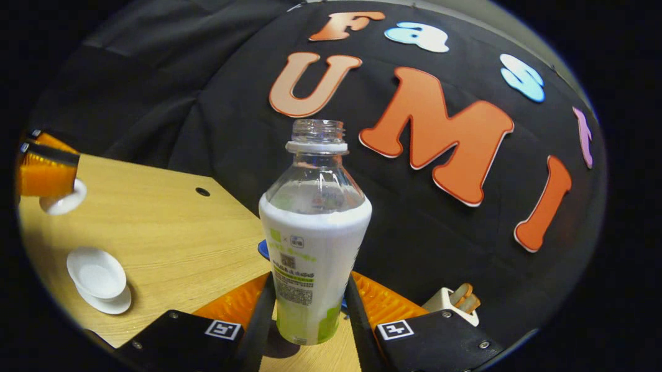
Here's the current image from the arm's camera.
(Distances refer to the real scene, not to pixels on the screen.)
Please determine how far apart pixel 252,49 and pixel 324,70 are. 36.3 centimetres
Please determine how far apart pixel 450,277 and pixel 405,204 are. 27.4 centimetres
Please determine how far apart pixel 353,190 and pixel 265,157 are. 56.7 centimetres
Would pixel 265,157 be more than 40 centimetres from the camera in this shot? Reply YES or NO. YES
